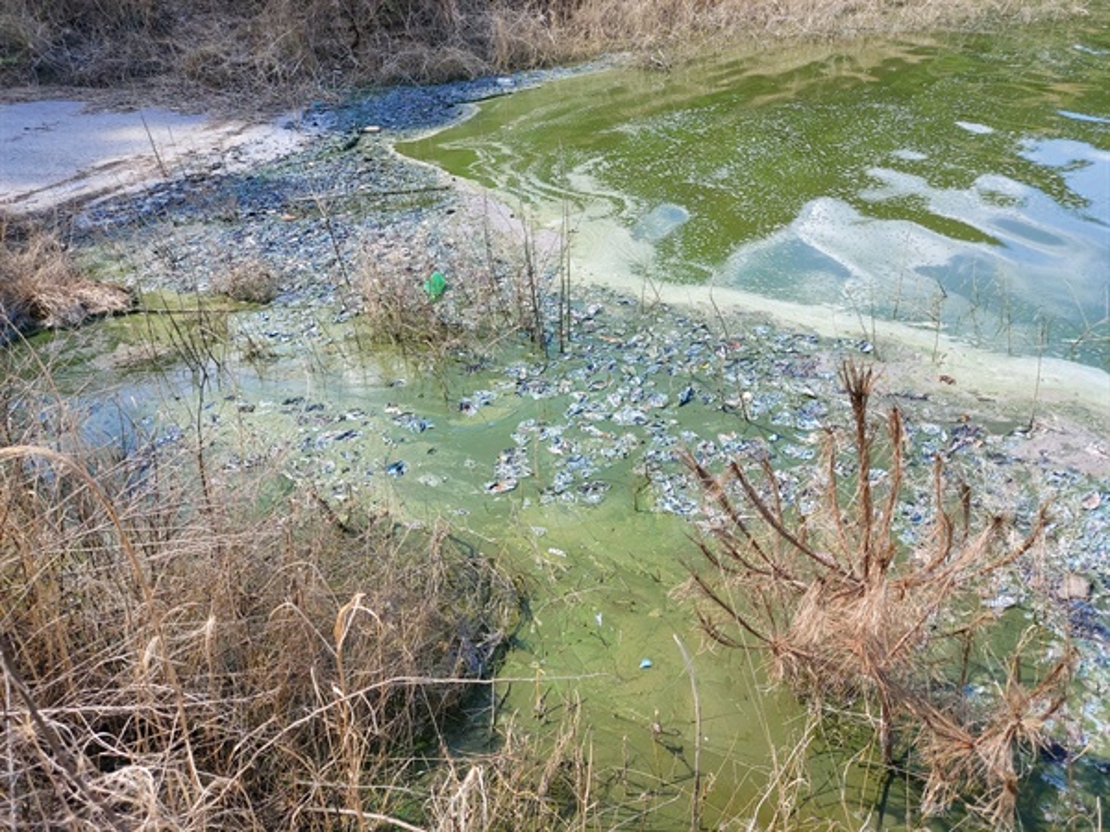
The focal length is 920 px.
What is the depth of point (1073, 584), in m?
3.230
